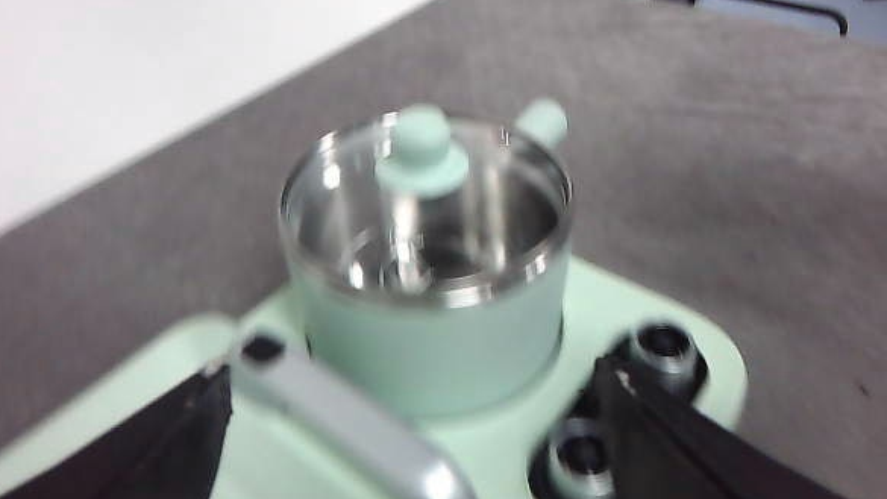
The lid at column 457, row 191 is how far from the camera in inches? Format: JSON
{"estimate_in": 14.2}
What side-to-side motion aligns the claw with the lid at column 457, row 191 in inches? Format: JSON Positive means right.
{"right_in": 0.9}
